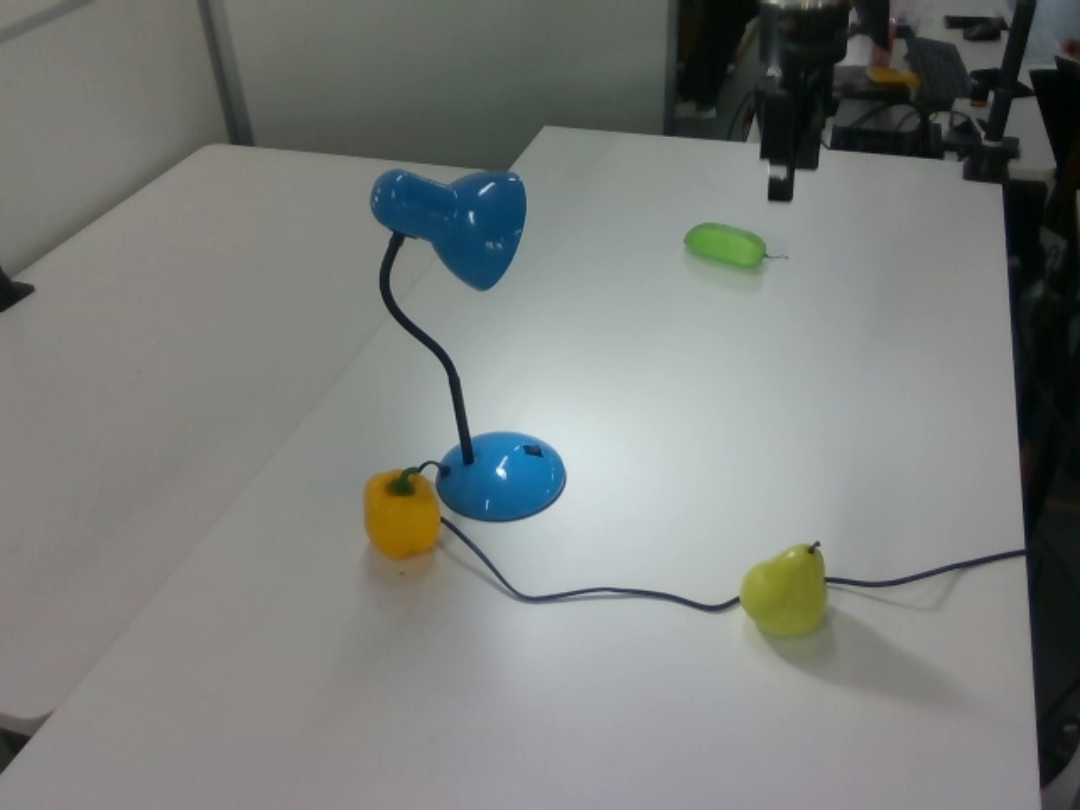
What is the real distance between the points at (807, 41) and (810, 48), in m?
0.007
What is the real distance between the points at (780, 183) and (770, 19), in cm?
13.7
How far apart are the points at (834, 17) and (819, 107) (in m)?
0.10
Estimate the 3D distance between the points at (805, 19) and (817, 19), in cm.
1.0
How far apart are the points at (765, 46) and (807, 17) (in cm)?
4.6
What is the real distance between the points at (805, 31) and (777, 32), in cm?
2.5
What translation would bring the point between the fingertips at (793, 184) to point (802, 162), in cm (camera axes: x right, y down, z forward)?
1.6, -2.8, 3.1
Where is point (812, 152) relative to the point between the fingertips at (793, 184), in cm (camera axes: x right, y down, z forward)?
2.3, -3.5, 2.1
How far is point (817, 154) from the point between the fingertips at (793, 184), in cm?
4.8
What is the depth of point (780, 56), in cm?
87.8
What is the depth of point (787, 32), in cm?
86.6
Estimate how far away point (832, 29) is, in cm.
86.3
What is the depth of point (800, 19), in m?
0.86
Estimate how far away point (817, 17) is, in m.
0.85
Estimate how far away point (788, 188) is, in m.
0.92
